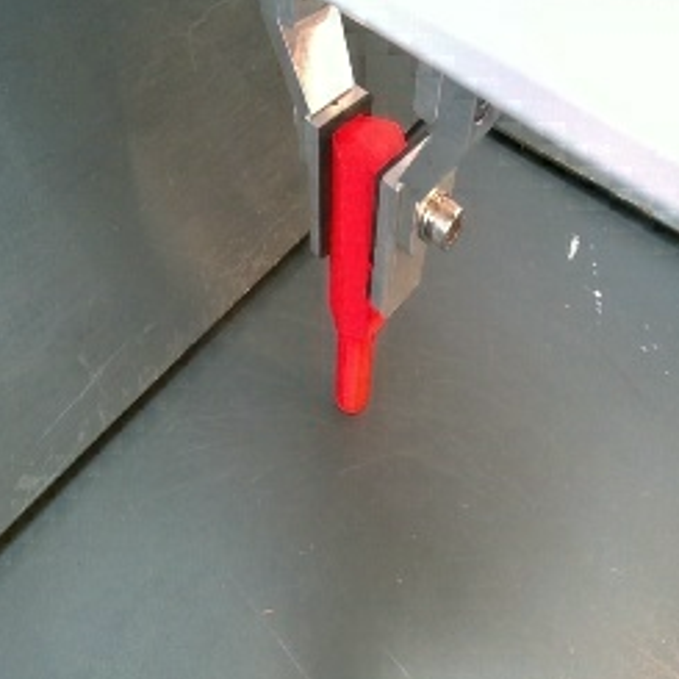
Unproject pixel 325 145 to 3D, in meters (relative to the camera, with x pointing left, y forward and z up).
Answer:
(0.004, 0.128, 0.043)

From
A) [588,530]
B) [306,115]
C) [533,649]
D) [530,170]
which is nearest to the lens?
[306,115]

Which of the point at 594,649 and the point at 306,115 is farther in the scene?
the point at 594,649

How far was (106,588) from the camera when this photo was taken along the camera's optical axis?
0.527 feet

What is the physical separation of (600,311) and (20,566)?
278 millimetres

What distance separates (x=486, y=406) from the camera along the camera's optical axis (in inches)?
7.85

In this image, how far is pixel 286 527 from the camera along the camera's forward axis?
0.172 m

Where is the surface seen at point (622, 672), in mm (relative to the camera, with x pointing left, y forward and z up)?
(-99, 150, -87)

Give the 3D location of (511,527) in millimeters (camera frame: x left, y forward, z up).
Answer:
(-69, 173, -57)

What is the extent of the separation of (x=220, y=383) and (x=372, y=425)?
0.073 meters

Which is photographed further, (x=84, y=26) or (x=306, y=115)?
(x=84, y=26)

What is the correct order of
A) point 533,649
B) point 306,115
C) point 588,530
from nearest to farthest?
point 306,115 < point 533,649 < point 588,530

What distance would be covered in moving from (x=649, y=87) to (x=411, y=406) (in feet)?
0.488

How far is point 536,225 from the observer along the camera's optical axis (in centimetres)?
25.6

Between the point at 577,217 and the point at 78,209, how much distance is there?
0.264 metres

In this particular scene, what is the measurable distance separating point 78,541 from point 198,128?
14.5 cm

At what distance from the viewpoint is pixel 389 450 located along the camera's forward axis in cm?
18.9

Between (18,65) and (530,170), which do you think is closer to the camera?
(18,65)

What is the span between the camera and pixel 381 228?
12.1cm

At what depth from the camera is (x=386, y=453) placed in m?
0.188

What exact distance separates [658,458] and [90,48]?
0.904ft

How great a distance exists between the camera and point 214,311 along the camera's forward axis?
21.0 cm

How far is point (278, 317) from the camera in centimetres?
22.2
